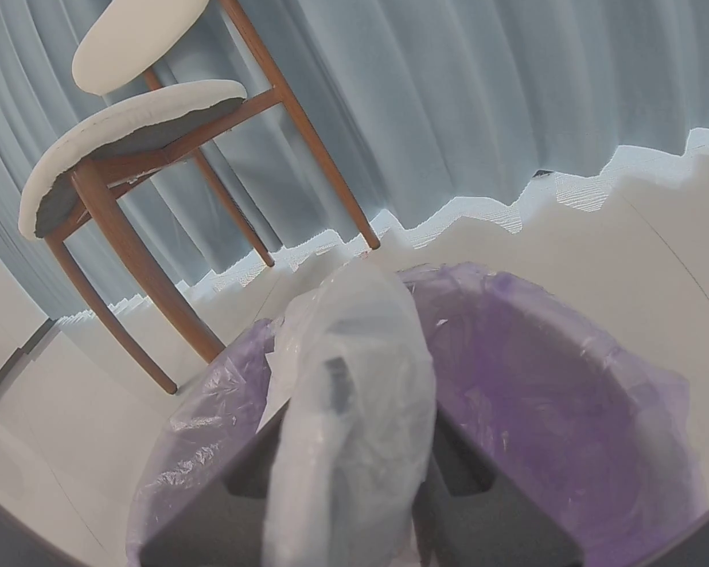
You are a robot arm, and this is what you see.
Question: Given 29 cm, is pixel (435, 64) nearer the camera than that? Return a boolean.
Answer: False

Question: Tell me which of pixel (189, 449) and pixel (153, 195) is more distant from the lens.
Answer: Pixel (153, 195).

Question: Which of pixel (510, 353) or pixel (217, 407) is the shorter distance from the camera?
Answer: Pixel (510, 353).

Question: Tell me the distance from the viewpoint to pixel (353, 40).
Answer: ~39.5 cm.

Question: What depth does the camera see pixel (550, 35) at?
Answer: ~30.6 cm.

